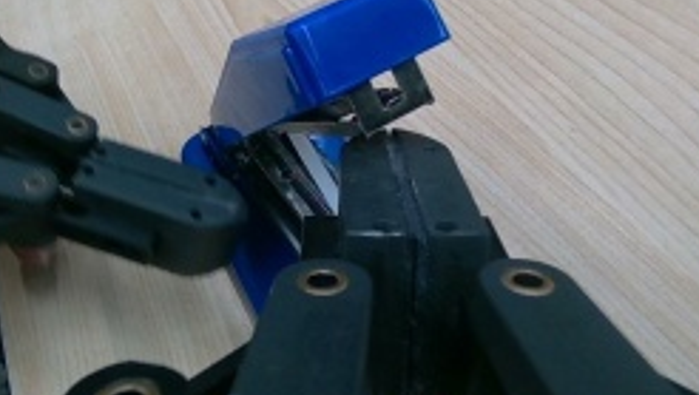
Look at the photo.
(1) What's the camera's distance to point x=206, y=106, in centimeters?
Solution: The camera is 23cm from point x=206, y=106.
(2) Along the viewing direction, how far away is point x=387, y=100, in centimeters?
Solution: Estimated at 11cm.
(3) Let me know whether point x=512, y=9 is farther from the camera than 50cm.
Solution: no
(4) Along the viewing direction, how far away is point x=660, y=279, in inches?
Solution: It's about 7in away.
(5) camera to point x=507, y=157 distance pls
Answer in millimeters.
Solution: The camera is 204mm from point x=507, y=157.
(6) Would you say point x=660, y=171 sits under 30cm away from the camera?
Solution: yes
